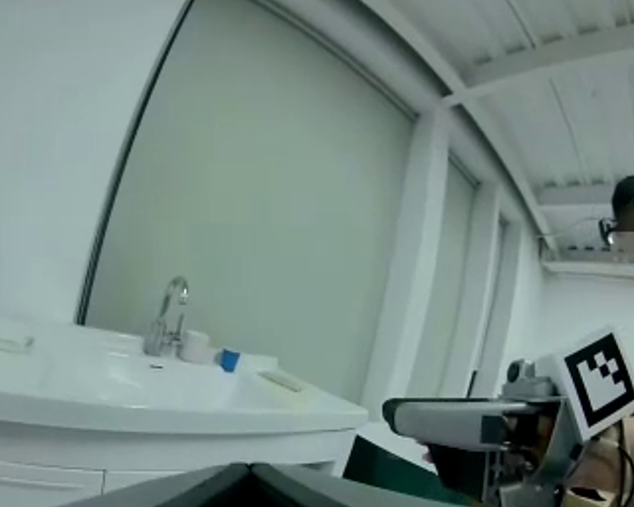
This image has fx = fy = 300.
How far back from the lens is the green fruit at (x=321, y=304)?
No green fruit in this image

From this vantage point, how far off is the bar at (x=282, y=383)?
Roughly 3.1 ft

